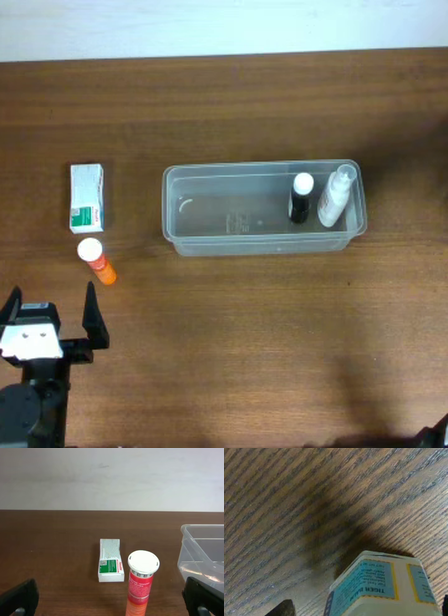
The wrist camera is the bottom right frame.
which is nearer, the spot at pixel (245,568) or the blue label seen at (373,580)
Tell me briefly. Answer: That would be the blue label seen at (373,580).
Which sits further from the lens, the spot at pixel (235,520) or the spot at pixel (417,582)? Tell me briefly. Answer: The spot at pixel (235,520) is deeper.
If I drew a straight line from the spot at pixel (235,520) to the spot at pixel (417,582), how long would it be? A rough figure will do. Tell me briefly. Answer: About 3 inches, straight-line.
Looking at this photo, what's the depth of the spot at pixel (372,463)? A rough figure will do. Tell me briefly. Answer: Depth: 3 inches.
Where along the depth axis is the spot at pixel (352,475), counting from the camera? A rough figure will do. Tell me briefly. Answer: 4 inches from the camera.
Now find how far the blue label seen at (373,580) is from the spot at pixel (403,519). A rough figure will do. Tell me briefly. Answer: Close to 1 inch.
Estimate the distance from the camera to the spot at pixel (297,491). A rough figure will do. Tell me briefly. Answer: The spot at pixel (297,491) sits about 4 inches away.
What's the z-distance of the spot at pixel (403,519) from the camera? A rough figure will do. Tell me briefly. Answer: Its depth is about 4 inches.
